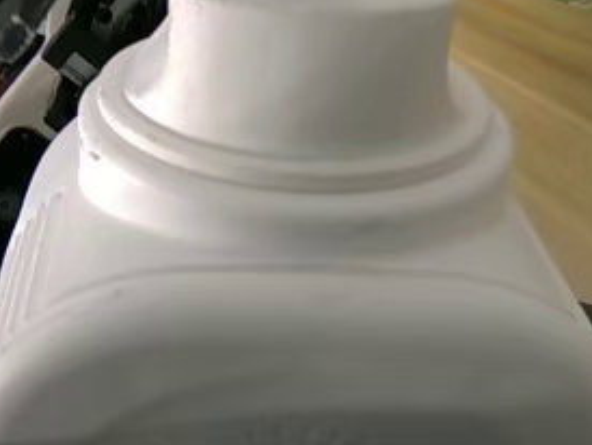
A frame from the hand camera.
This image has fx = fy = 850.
Operator: Find which of the spot at pixel (74, 316) and the spot at pixel (5, 50) lies farther from the camera.
Robot: The spot at pixel (5, 50).
Operator: what is distance of the spot at pixel (76, 234) to the camera
I need it in cm.
Robot: 6.9cm.
Operator: Straight-line distance, the spot at pixel (573, 72) to the spot at pixel (74, 316) in cm?
Robot: 40.0cm.
Operator: For the spot at pixel (113, 72) and the spot at pixel (573, 72), whose distance to the camera is larger?
Robot: The spot at pixel (573, 72).
Operator: Estimate, in the real 3D scene, the distance from the spot at pixel (5, 50) to the spot at pixel (446, 260). I need it in cm.
Robot: 16.9cm.
Operator: depth of the spot at pixel (575, 398)
I need it in cm.
Robot: 6.7cm.
